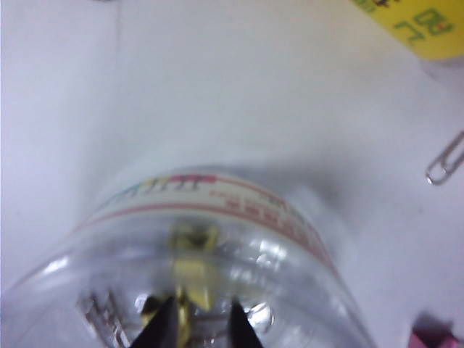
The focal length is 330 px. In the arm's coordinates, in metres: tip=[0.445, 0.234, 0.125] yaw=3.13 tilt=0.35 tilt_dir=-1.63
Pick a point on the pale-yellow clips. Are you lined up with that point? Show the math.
Pale-yellow clips: pixel (190, 279)
Where the gripper would land: (211, 263)
Gap right in the image ≈ -0.008 m
Gap up in the image ≈ -0.007 m
Image right, in the arm's axes = (cos(yaw), sin(yaw)) = (cos(3.13), sin(3.13)) = (-1.000, 0.012)
Image up, in the arm's axes = (-sin(yaw), cos(yaw)) = (-0.012, -1.000)
Move = gap right * image right + gap up * image up = -0.008 * (-1.000, 0.012) + (-0.007) * (-0.012, -1.000) = (0.008, 0.007) m
Goal = tip + move = (0.445, 0.234) + (0.008, 0.007) = (0.453, 0.241) m
Length of the move = sqrt(0.008^2 + 0.007^2) = 0.011 m
Lined up (within 0.02 m)? 0.011 < 0.02, so yes
